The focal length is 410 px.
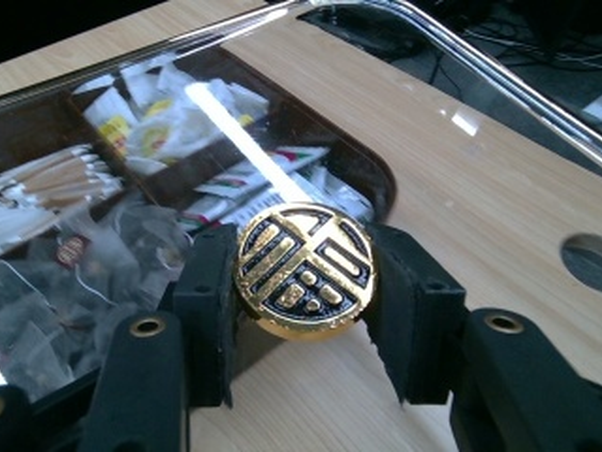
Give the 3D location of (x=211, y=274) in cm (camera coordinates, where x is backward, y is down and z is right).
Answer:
(-7.6, 0.9, -1.7)

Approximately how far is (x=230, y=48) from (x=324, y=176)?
0.266 m

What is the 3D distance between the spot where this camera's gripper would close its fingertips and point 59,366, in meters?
0.144

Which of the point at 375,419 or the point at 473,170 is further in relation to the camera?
the point at 473,170

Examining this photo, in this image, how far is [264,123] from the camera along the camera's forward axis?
322mm

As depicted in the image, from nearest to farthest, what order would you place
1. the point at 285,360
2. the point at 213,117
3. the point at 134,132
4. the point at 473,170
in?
the point at 285,360
the point at 134,132
the point at 213,117
the point at 473,170

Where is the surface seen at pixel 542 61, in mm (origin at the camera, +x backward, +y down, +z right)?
(-1701, -654, 953)

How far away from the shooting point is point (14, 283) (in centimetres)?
20.5

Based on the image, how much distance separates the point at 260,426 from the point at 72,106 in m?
0.276

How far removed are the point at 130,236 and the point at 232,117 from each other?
5.29 inches

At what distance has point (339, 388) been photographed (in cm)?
23.8

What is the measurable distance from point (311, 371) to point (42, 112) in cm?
28.0

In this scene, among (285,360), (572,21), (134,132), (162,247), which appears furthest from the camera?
(572,21)

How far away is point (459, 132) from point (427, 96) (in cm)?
5.7

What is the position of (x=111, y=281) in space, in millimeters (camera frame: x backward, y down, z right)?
(-205, 29, -99)

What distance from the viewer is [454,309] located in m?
0.074

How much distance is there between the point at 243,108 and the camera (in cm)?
32.3

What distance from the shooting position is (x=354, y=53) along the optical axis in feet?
1.507

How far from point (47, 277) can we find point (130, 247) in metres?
0.046

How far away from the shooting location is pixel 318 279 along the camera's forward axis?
0.091 metres

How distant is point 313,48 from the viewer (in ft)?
1.524

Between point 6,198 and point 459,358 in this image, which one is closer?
point 459,358

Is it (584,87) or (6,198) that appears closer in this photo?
(6,198)

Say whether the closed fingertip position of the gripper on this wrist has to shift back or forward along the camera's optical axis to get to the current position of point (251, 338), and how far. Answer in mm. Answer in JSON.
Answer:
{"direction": "forward", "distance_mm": 131}

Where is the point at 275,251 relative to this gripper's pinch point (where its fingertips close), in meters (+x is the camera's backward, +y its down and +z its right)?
(0.018, -0.001, -0.005)

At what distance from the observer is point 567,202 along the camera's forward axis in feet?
1.102

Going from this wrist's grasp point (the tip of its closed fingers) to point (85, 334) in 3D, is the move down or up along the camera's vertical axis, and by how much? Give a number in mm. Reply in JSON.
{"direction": "down", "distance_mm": 47}
